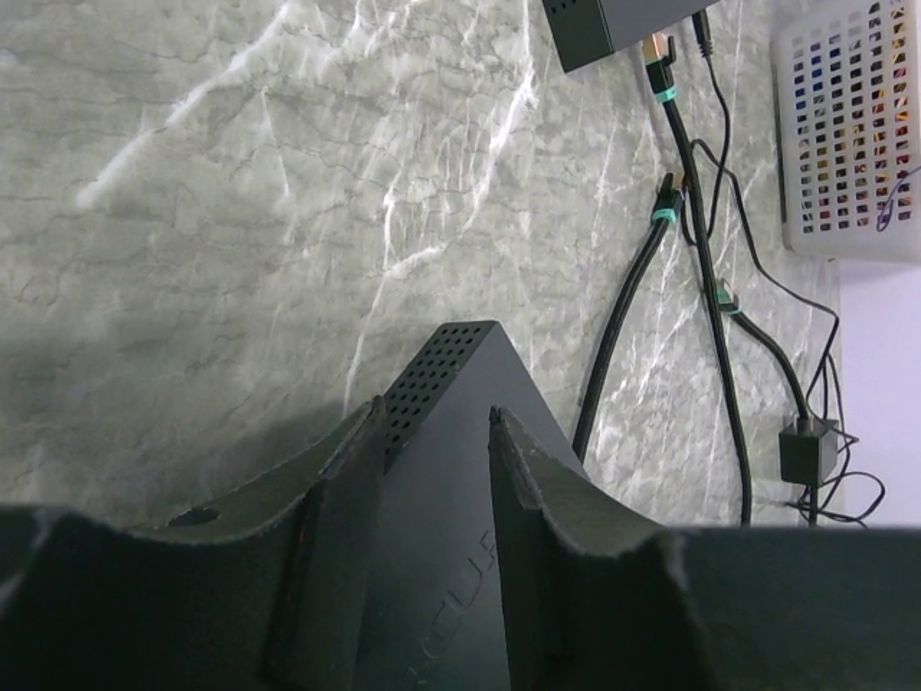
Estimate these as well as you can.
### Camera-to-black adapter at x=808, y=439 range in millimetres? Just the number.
467

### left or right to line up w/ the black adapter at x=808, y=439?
right

